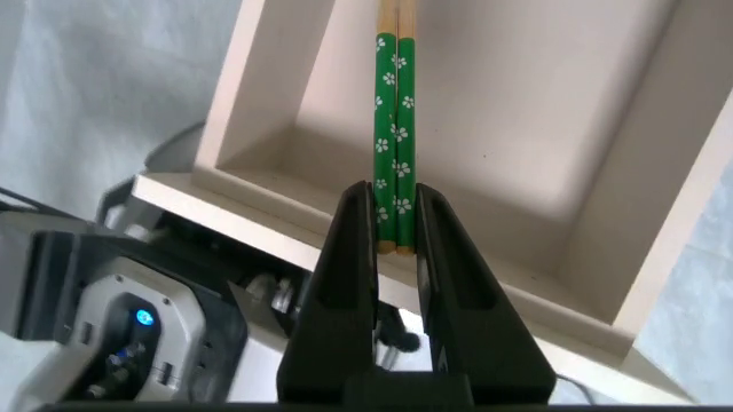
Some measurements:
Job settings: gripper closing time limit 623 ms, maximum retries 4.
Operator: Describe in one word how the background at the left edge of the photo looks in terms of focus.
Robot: Blurry
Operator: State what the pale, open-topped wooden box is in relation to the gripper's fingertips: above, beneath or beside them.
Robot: Beneath the fingertips
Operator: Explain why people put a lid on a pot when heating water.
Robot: A lid traps heat and steam, so the water heats up faster.
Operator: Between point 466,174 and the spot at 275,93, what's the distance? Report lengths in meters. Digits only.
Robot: 0.218
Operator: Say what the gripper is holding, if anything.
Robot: The gripper is holding a pair of chopsticks with green, flower-patterned ends.
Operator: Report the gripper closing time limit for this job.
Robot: The gripper closing time limit is 623 ms.
